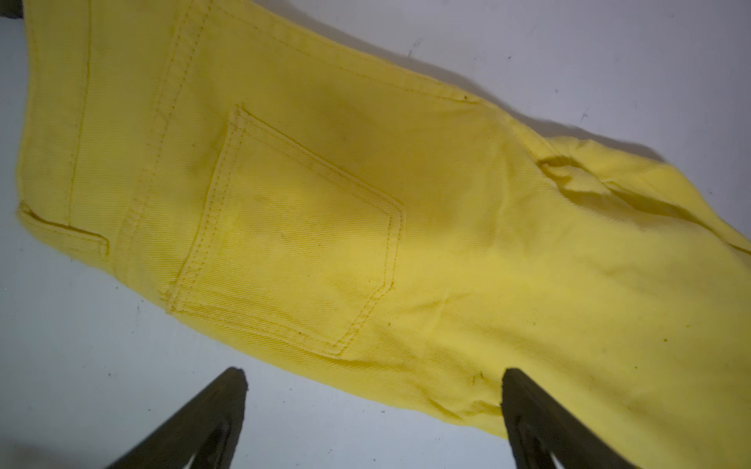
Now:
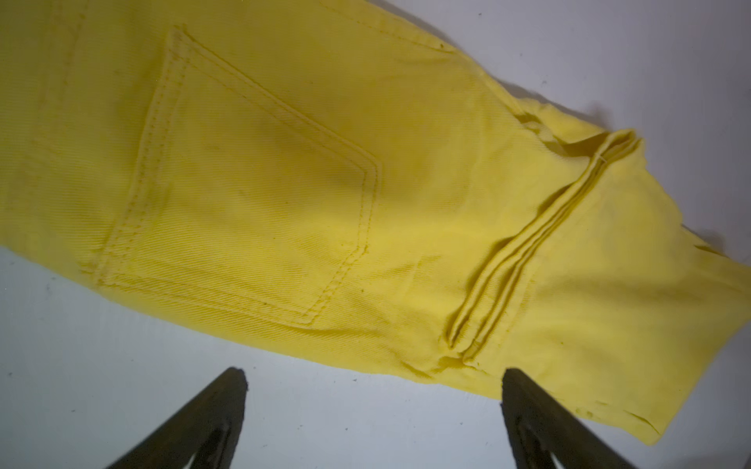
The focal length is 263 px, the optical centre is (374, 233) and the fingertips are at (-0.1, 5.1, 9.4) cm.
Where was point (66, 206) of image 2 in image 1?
[151, 247]
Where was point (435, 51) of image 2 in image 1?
[459, 103]
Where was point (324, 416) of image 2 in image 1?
[351, 444]
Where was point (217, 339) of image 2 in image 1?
[260, 362]
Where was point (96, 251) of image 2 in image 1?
[171, 283]
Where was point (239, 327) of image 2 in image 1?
[278, 352]
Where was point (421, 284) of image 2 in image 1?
[449, 321]
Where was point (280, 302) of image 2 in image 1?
[312, 333]
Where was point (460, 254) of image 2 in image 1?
[490, 293]
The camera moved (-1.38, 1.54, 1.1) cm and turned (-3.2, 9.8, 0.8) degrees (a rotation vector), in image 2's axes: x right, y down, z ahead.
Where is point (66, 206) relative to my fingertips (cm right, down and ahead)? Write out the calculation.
Match in image 1: (151, 247)
Lens distortion: small, but non-square pixels can throw off triangulation
Depth by eye ≈ 13.2 cm
Right of the camera ≈ -15.6 cm
Down from the camera ≈ -1.3 cm
Offset = (right, down, depth) - fingertips = (-15.6, -1.3, 13.2) - (-0.1, 5.1, 9.4) = (-15.5, -6.4, 3.8) cm
Is that point where the fingertips would close? no
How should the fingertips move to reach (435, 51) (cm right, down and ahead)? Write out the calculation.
Match in image 1: (459, 103)
Lens distortion: small, but non-square pixels can throw off triangulation
Depth by eye ≈ 16.7 cm
Right of the camera ≈ 3.9 cm
Down from the camera ≈ -10.9 cm
Offset = (right, down, depth) - fingertips = (3.9, -10.9, 16.7) - (-0.1, 5.1, 9.4) = (4.0, -16.0, 7.3) cm
Is that point where the fingertips would close? no
